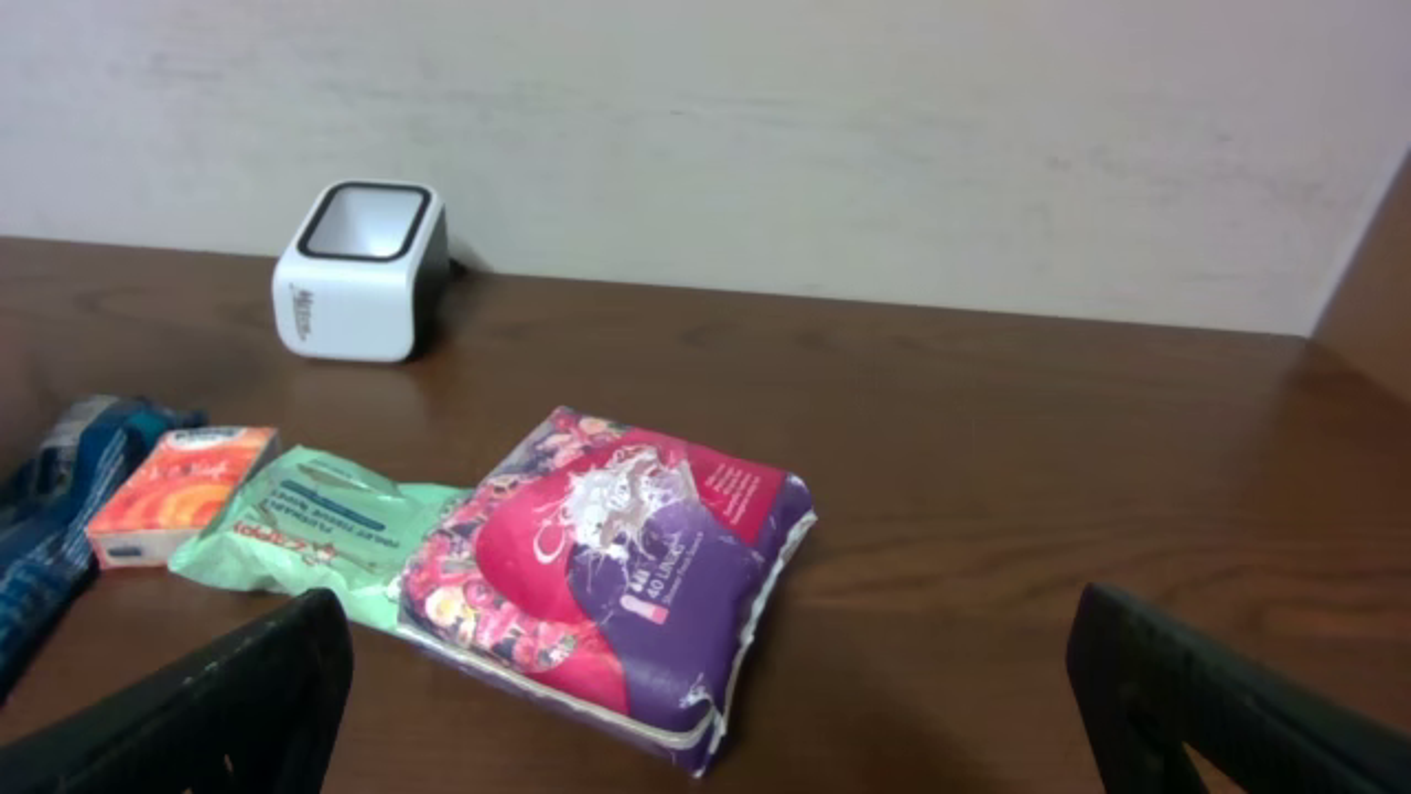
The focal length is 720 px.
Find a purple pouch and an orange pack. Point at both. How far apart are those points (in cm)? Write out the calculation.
Purple pouch: pixel (589, 576), depth ≈ 24.5 cm
Orange pack: pixel (168, 499), depth ≈ 30.3 cm
Gap across the image ≈ 19.0 cm
Depth gap = 30.3 - 24.5 = 5.8 cm
Distance = sqrt(gap across the image^2 + depth gap^2) = sqrt(19.0^2 + 5.8^2) = 19.9 cm
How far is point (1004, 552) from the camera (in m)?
0.353
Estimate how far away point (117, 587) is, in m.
0.299
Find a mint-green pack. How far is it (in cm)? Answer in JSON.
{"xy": [320, 526], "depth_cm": 29.7}
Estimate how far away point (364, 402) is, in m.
0.429
